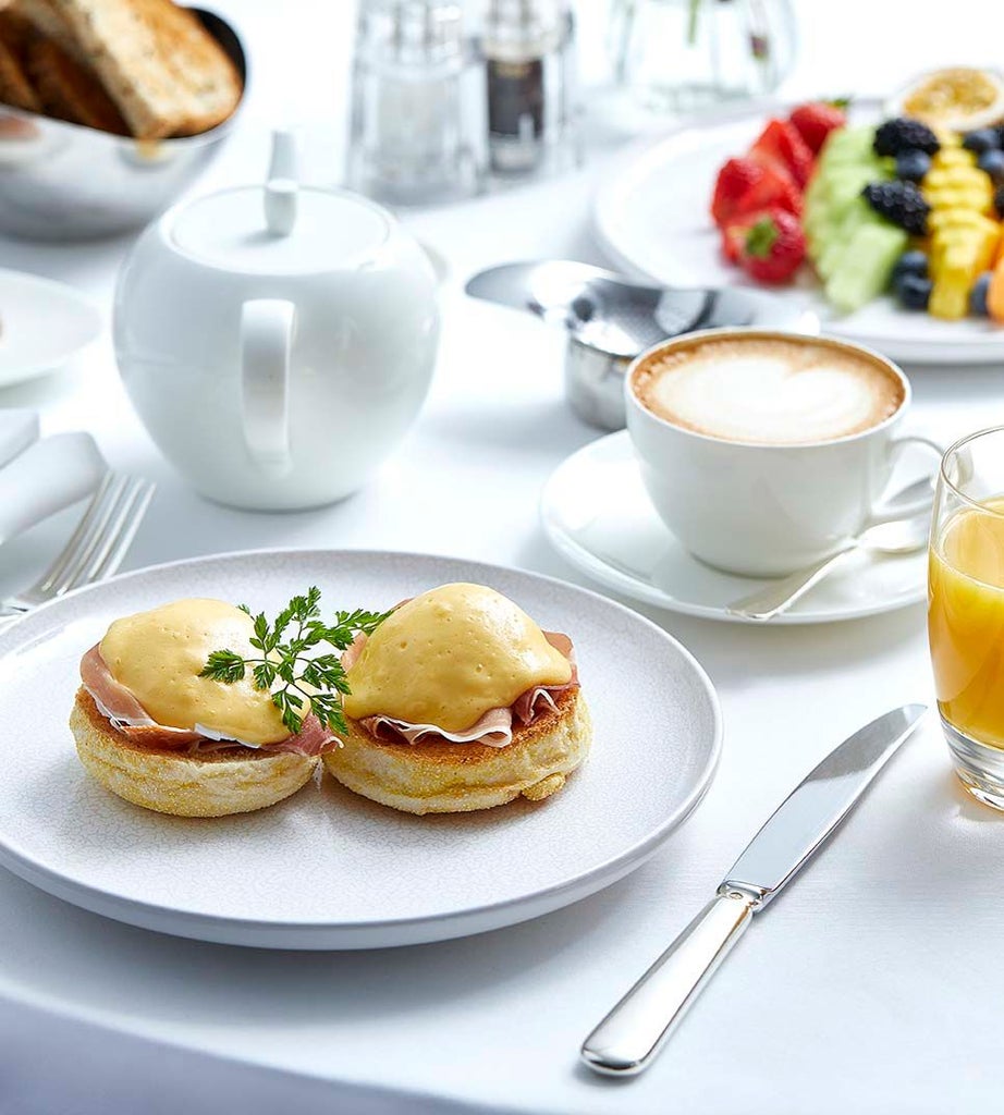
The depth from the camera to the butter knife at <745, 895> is 31.5 in.
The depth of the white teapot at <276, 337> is 37.5 in.
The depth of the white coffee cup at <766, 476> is 37.4 in.
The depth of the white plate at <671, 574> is 38.7 in.
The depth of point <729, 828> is 33.1 in.
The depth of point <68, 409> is 44.8 in.
